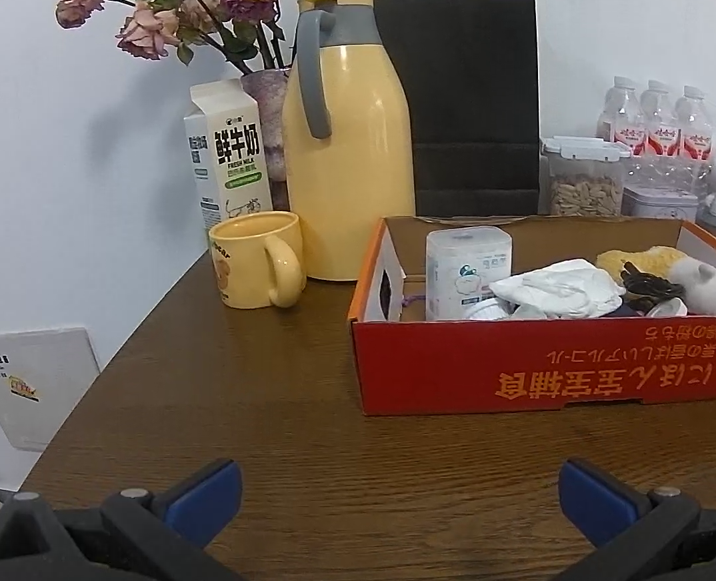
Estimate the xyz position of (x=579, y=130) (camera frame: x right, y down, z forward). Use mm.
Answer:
(337, -257, 693)

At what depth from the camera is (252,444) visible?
0.309m

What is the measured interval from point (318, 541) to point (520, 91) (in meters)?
0.557

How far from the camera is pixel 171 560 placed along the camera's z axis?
67 mm

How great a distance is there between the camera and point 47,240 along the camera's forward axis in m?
0.825

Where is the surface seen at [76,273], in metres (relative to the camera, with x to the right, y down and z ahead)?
(-0.542, -0.044, 0.849)

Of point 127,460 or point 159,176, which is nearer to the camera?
point 127,460

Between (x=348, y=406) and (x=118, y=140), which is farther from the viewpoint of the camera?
(x=118, y=140)

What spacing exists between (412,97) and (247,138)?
0.211 meters

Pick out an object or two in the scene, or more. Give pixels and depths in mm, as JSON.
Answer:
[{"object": "white tissue pack", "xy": [469, 272], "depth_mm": 366}, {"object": "crumpled white cloth", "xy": [559, 292], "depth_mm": 331}, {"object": "brown wooden table", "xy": [305, 428], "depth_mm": 319}, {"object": "red cardboard box", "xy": [579, 362], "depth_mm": 282}, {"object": "yellow mug", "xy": [255, 258], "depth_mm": 476}, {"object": "yellow thermos jug", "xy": [349, 162], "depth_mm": 489}]

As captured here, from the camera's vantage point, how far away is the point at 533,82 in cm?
56.2

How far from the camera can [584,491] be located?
110 mm

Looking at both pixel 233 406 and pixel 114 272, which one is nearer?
pixel 233 406

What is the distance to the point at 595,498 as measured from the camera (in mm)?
104

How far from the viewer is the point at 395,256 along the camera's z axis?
19.60 inches

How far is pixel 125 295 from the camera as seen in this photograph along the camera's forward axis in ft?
2.825

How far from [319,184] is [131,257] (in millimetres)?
496

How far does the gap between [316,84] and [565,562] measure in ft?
1.366
